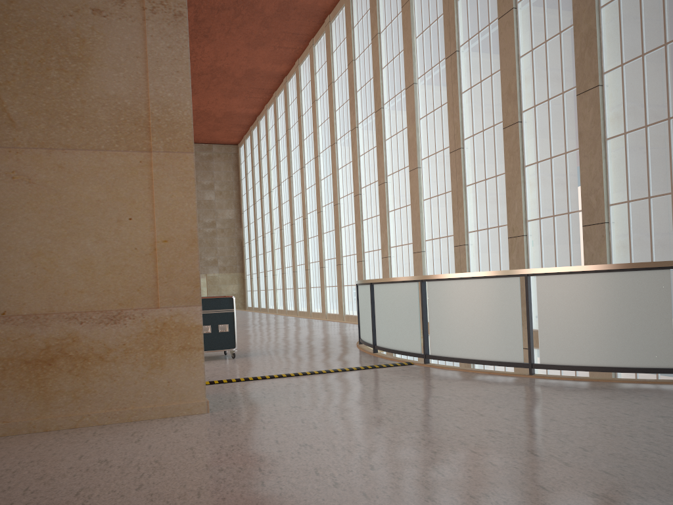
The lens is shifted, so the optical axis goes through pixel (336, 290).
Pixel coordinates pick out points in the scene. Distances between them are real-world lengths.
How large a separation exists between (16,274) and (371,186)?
2332 cm

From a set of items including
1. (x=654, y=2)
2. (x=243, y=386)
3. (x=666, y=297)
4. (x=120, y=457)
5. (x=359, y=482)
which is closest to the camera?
(x=359, y=482)

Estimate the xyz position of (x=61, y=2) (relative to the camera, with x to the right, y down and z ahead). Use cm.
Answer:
(-349, -364, 737)

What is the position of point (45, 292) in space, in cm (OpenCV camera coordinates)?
(-364, 3, 727)

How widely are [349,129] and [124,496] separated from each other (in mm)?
28943

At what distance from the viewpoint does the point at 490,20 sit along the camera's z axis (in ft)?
63.1

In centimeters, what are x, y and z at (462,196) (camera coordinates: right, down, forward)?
(456, -342, 2109)

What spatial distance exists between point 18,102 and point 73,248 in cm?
191

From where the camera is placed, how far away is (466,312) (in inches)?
414

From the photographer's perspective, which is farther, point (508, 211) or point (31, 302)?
point (508, 211)

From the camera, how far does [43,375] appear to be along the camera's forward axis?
23.7ft

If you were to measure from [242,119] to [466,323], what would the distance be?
4671cm

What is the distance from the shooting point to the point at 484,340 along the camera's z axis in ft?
33.6

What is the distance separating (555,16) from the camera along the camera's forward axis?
53.7ft

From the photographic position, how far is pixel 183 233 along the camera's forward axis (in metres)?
7.81

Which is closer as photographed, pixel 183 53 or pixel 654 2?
pixel 183 53

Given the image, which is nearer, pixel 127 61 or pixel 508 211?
pixel 127 61

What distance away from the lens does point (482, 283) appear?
33.6ft

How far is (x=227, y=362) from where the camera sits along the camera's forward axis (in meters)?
13.5

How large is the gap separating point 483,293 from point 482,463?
214 inches

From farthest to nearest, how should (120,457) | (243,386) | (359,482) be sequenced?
1. (243,386)
2. (120,457)
3. (359,482)

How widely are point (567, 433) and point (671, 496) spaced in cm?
181

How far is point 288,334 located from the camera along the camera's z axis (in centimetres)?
2118
